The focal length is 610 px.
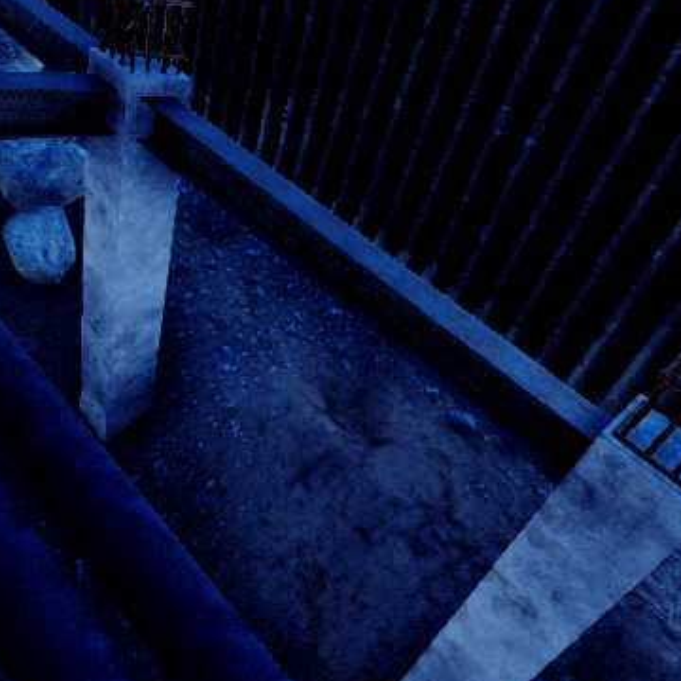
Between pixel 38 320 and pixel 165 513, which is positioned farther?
pixel 38 320

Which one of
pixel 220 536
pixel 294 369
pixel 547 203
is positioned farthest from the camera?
pixel 294 369

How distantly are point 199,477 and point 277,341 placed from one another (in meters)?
2.25

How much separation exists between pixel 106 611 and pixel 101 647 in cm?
262

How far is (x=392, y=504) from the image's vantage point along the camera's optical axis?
6.71 meters

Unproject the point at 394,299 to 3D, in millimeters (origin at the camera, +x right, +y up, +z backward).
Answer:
(361, 254, -4063)

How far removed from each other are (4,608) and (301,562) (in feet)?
9.77

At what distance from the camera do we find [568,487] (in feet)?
10.5

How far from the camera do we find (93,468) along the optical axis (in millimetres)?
5322

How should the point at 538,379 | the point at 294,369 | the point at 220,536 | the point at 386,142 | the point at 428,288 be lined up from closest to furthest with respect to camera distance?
the point at 538,379, the point at 428,288, the point at 220,536, the point at 294,369, the point at 386,142

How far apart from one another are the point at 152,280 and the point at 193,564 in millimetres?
2995

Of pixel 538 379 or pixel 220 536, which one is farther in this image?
pixel 220 536

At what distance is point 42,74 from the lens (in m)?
4.91

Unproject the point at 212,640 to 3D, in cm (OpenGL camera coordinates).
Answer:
(-96, -226, -442)

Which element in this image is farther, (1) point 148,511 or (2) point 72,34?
(2) point 72,34

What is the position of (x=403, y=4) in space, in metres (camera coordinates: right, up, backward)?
(0.82, 4.31, -8.12)

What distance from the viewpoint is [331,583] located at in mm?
6279

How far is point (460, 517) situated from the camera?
21.8 ft

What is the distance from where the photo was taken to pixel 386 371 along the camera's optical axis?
8.52 metres

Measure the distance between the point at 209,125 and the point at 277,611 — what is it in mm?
4719

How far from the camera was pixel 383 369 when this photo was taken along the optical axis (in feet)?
28.0

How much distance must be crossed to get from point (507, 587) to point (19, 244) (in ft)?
25.6

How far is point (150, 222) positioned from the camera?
598 cm
